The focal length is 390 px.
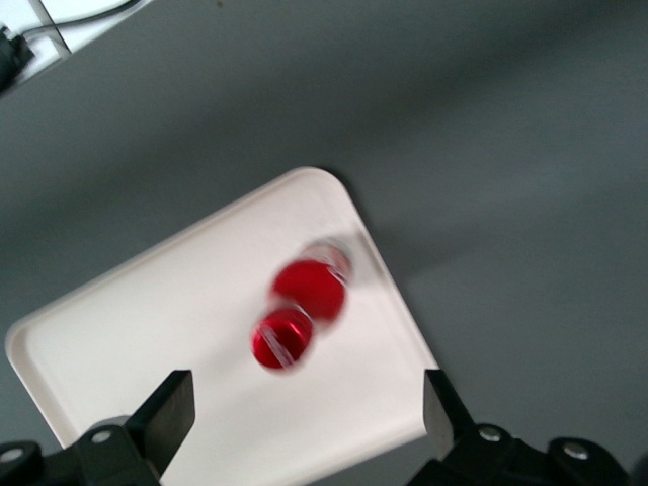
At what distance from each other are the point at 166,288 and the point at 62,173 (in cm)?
14.1

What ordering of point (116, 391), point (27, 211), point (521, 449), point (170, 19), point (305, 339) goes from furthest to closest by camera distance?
point (116, 391)
point (27, 211)
point (170, 19)
point (305, 339)
point (521, 449)

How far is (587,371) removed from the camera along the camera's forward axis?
0.357m

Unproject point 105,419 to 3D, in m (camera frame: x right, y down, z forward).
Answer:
(-0.226, 0.179, 0.392)

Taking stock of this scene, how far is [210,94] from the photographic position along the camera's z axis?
0.338 meters

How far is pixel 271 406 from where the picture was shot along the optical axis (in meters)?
0.380

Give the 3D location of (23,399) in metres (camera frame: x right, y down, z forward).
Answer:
(-0.309, 0.158, 0.392)

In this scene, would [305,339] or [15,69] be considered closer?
[305,339]

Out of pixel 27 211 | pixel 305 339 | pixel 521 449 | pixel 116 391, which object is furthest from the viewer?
pixel 116 391

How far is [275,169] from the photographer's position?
34.5 cm

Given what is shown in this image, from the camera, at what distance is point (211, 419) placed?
38.7 centimetres

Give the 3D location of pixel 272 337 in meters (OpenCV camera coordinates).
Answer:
(-0.026, 0.043, 0.179)

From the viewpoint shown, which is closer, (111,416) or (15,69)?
(15,69)

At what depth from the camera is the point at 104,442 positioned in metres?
0.094

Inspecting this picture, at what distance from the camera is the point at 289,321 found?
18.1 cm

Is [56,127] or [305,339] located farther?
[56,127]

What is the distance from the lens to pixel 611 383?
1.172ft

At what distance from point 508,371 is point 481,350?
0.033 meters

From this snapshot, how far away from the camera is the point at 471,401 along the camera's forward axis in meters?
0.369

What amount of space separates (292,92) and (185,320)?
0.760 feet

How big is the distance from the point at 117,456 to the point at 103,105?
1.130 ft

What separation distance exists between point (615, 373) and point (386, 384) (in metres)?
0.210

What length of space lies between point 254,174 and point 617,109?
311mm
